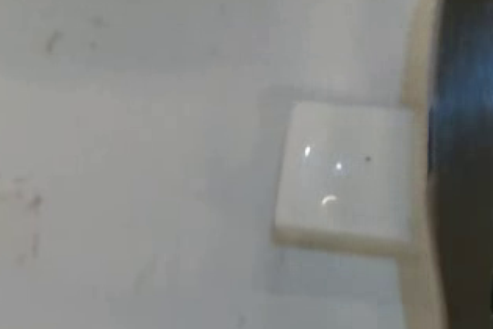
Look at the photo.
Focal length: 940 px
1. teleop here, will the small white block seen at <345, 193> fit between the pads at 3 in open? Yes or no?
yes
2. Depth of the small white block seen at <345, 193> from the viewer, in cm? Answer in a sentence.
From where the picture was taken, the small white block seen at <345, 193> is about 21.5 cm away.
